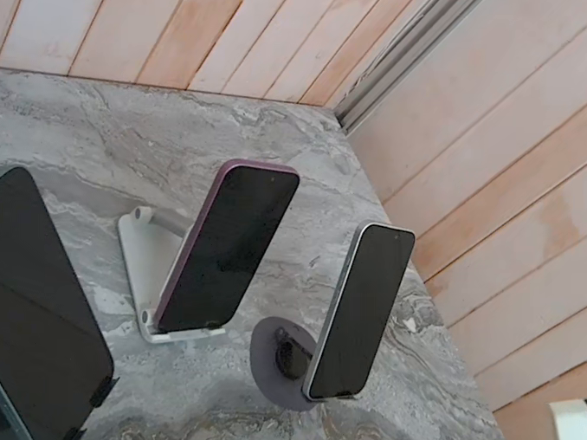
Which horizontal direction in the frame leads the dark-edged phone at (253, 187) to the white stand at (149, 230)?
left

Given that the white stand at (149, 230) won't move, must the grey stand at (282, 346) go left or right to reach it?
left

Vertical direction only, in the image: which way is the dark-edged phone from the grey stand at (282, 346), up or down?
up

In the image, to move the grey stand at (282, 346) to the white stand at (149, 230), is the direction down or up?
up

